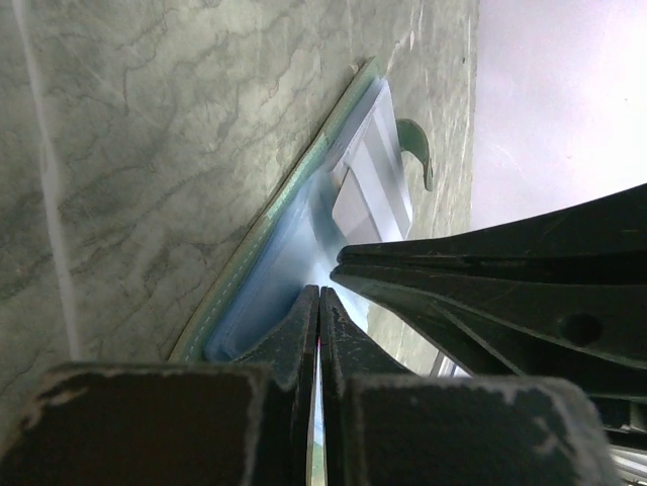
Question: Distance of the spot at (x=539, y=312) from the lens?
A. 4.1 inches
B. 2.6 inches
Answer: A.

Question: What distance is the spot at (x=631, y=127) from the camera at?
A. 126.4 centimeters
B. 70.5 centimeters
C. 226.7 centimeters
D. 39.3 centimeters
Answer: D.

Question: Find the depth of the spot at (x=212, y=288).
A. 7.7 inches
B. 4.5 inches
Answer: B.

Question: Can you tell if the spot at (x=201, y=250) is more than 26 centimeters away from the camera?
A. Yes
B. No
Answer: B.

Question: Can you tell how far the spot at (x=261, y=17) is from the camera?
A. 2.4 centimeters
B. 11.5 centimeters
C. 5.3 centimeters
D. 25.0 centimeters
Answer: B.

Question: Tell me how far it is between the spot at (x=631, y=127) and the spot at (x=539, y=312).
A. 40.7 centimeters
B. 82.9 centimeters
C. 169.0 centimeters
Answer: A.

